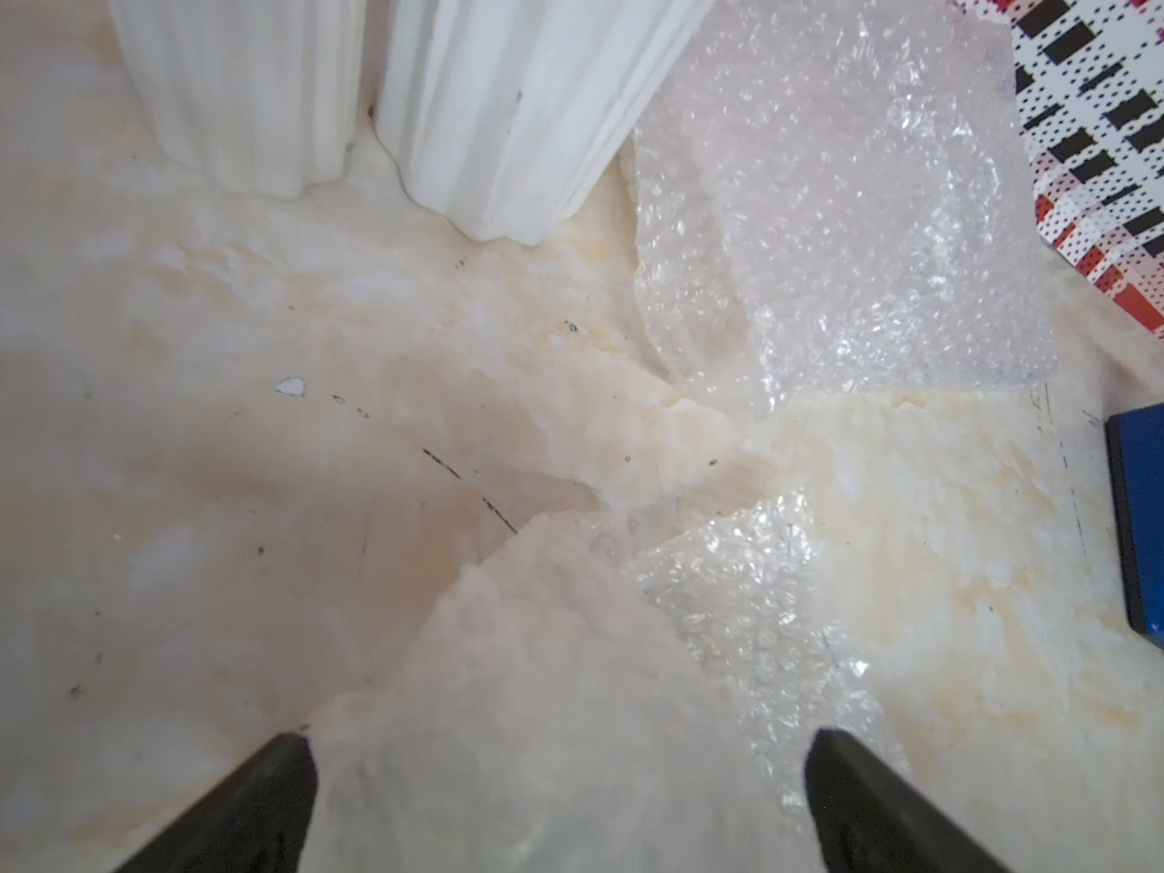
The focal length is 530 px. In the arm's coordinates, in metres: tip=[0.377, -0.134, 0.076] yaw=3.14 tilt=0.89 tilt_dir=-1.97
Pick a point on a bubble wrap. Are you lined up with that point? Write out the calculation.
Bubble wrap: pixel (828, 167)
Going straight down, the gripper lands at: (460, 722)
Gap right in the image ≈ 0.104 m
Gap up in the image ≈ 0.169 m
Image right, in the arm's axes = (cos(yaw), sin(yaw)) = (cos(3.14), sin(3.14)) = (-1.000, 0.002)
Image up, in the arm's axes = (-sin(yaw), cos(yaw)) = (-0.002, -1.000)
Move = gap right × image right + gap up × image up = 0.104 × (-1.000, 0.002) + 0.169 × (-0.002, -1.000) = (-0.104, -0.169) m
New position = tip + move = (0.377, -0.134) + (-0.104, -0.169) = (0.273, -0.303) m
Length of the move = √((-0.104)² + (-0.169)²) = 0.198 m
Lined up (within 0.02 m)? 0.198 ≥ 0.02, so no
